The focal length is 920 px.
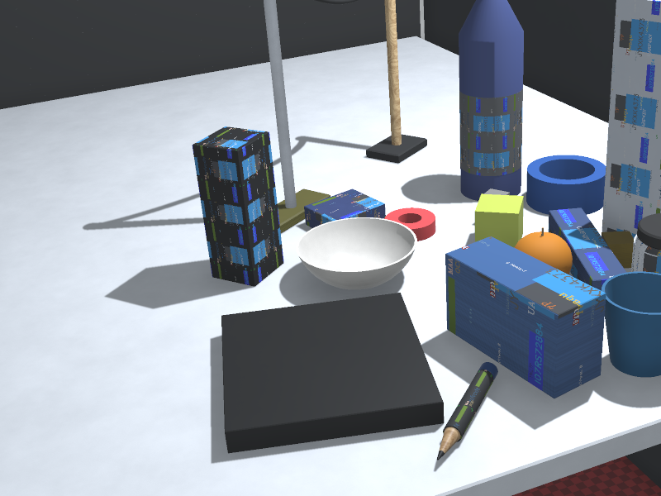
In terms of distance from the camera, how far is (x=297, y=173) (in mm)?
1472

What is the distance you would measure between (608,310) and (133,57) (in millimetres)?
1363

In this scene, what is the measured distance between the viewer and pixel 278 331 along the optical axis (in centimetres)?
99.5

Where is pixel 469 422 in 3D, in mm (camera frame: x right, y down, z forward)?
(130, 164, 858)

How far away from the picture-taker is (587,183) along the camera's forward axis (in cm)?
123.4

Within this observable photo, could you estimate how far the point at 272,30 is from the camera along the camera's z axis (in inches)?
47.17

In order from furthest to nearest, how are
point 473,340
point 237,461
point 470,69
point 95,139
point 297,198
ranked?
1. point 95,139
2. point 297,198
3. point 470,69
4. point 473,340
5. point 237,461

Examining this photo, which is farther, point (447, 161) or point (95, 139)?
point (95, 139)

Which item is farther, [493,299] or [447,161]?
[447,161]

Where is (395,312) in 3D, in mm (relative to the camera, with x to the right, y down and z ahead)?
(72, 71, 1014)

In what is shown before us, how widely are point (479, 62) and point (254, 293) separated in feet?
1.428

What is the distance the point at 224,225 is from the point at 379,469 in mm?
415

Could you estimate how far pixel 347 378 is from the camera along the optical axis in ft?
2.978

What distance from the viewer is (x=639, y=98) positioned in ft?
3.497

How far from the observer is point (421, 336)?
1012 millimetres

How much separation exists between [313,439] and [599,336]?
0.297 meters

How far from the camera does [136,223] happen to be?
1343 mm
